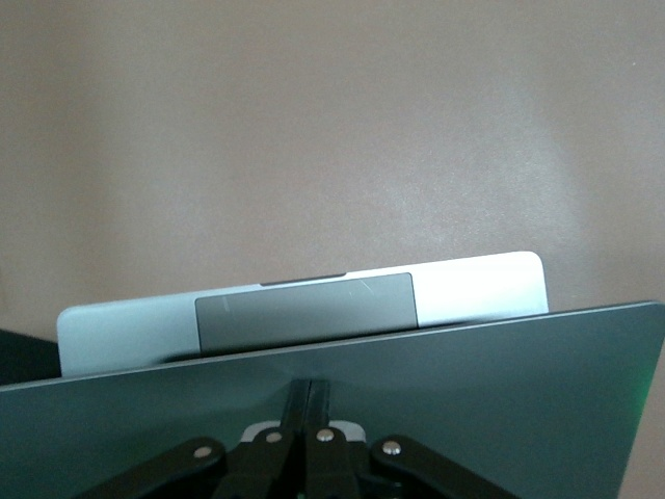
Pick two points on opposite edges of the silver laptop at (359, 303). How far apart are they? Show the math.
Real size ≈ 30.4 cm
Edge pixels: (58, 343), (544, 279)
Apparent size = √((544 − 58)² + (343 − 279)²) = 490 px
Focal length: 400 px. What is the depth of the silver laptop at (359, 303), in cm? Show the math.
Distance = focal length × real size / apparent size = 400 × 30.4 / 490 = 24.8 cm
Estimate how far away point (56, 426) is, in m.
0.16
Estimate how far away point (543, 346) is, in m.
0.16
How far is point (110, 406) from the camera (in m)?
0.16
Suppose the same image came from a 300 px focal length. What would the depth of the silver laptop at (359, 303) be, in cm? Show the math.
Distance = focal length × real size / apparent size = 300 × 30.4 / 490 = 18.6 cm
